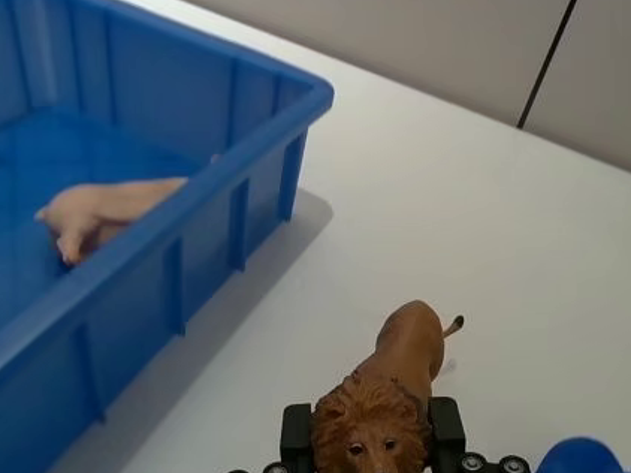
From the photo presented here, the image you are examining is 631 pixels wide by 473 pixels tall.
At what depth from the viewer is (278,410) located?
21.9 centimetres

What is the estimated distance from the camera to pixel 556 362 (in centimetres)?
26.3

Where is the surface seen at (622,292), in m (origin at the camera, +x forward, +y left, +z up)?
(0.313, -0.170, -0.031)

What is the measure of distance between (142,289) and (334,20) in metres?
0.349

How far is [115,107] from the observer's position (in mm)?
336

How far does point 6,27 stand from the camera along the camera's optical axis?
1.008ft

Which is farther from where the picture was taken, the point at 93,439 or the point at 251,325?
the point at 251,325

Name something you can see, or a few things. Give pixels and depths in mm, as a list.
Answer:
- brown toy lion (385, 401): 156 mm

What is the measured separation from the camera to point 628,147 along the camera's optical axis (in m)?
0.430

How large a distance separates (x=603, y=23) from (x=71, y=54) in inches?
13.24

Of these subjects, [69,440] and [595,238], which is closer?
[69,440]

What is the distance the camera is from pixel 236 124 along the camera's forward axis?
30.7 cm

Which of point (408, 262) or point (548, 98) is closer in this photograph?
point (408, 262)

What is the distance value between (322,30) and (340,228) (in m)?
0.237

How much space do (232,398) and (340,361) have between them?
0.048 m

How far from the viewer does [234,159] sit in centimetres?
21.8

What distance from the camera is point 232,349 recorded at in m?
0.238

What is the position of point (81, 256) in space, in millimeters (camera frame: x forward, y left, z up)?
(233, 90, -8)
